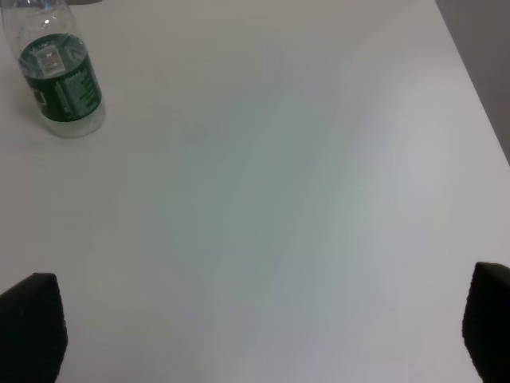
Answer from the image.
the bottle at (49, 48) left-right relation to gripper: left
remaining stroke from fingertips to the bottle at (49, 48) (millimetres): 285
